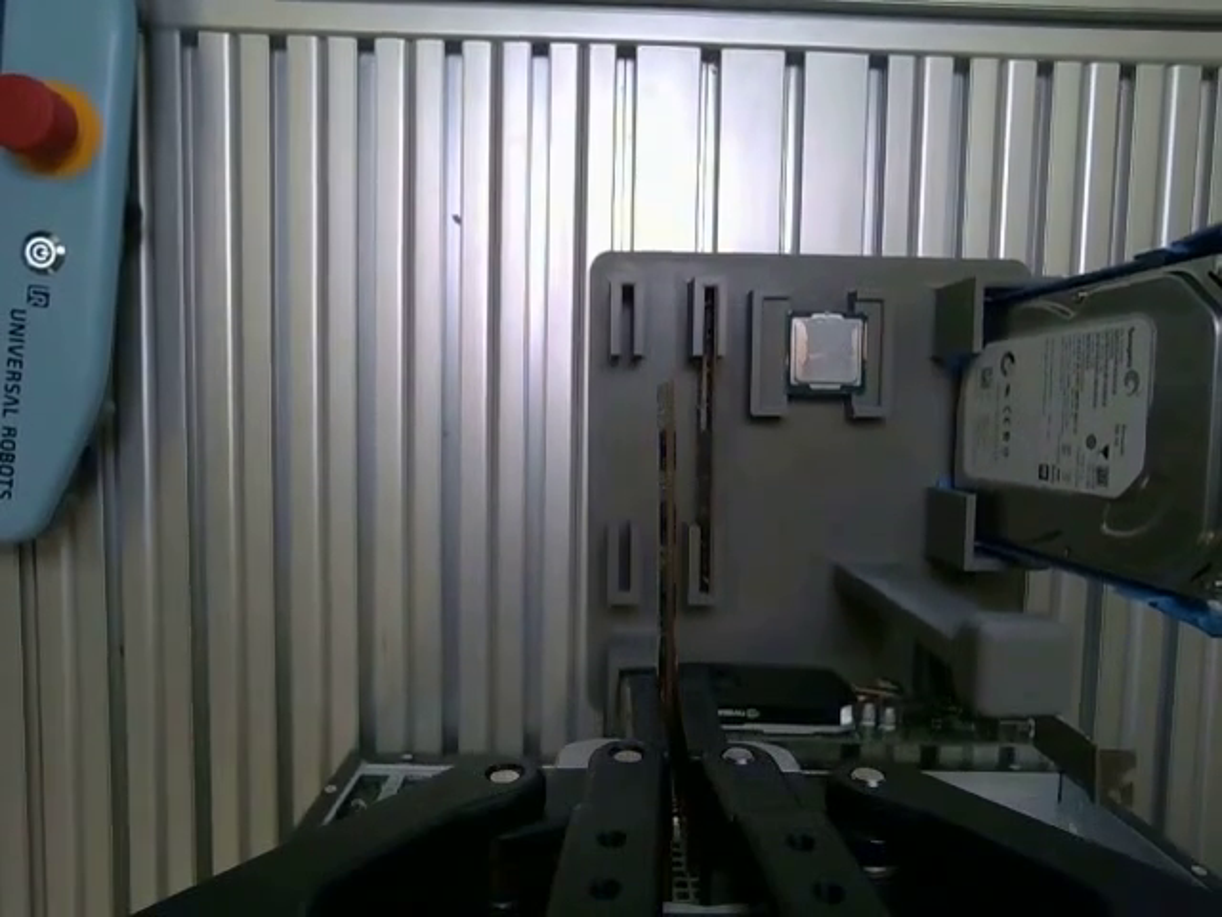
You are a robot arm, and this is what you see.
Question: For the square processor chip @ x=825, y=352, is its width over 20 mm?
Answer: yes

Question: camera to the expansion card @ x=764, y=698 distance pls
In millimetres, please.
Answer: 291 mm

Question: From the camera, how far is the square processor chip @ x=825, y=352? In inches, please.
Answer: 13.3 in

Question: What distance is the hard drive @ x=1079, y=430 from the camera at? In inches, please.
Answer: 10.4 in

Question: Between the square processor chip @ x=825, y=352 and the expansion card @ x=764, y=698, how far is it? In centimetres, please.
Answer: 15.2 cm

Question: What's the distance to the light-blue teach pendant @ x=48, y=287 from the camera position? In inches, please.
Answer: 12.0 in

